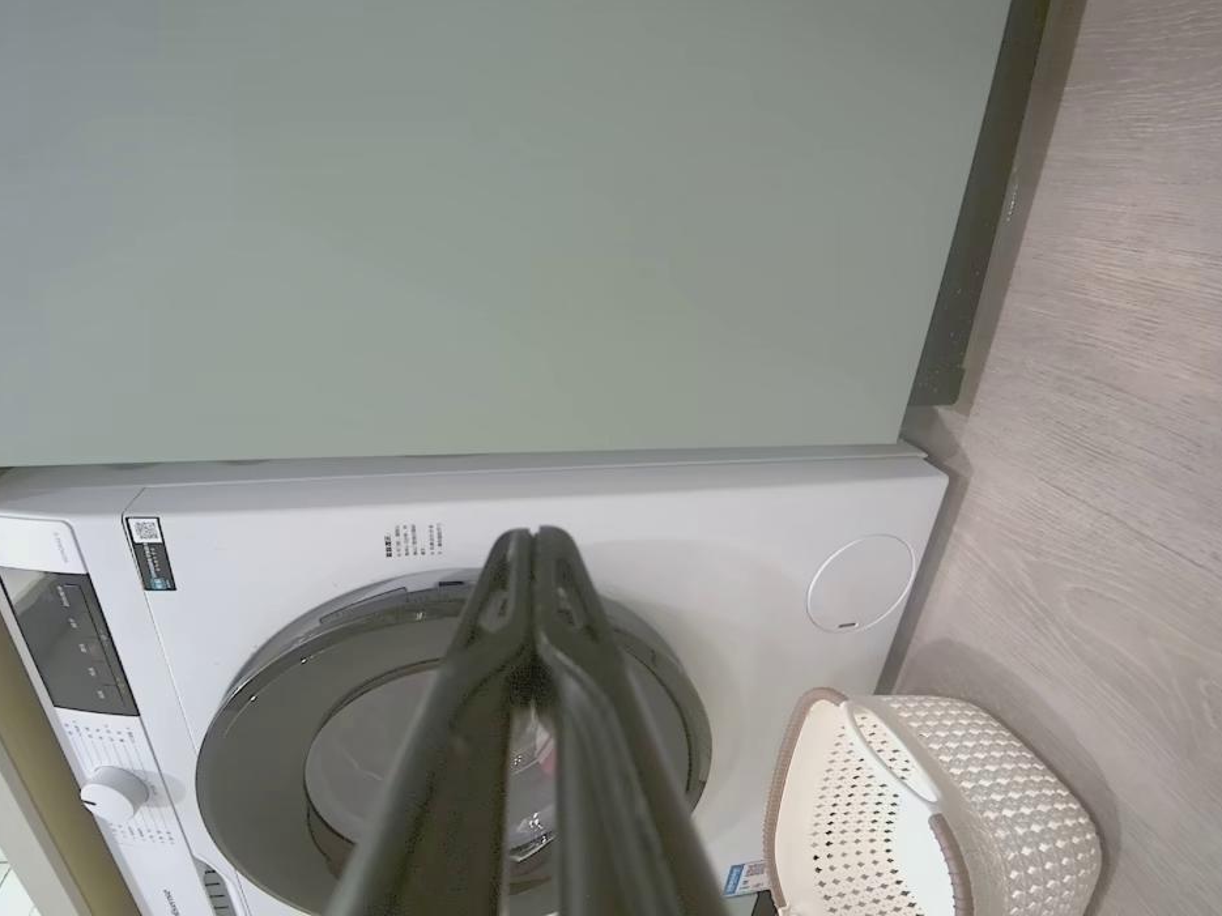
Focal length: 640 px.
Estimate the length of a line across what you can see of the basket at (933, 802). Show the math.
True size: about 28.5 cm
Endpoints: (770, 802), (1077, 802)
Size in the image = 1077 - 770 = 307 px
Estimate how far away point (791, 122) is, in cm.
45.5
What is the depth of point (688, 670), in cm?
65.0
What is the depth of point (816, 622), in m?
0.648
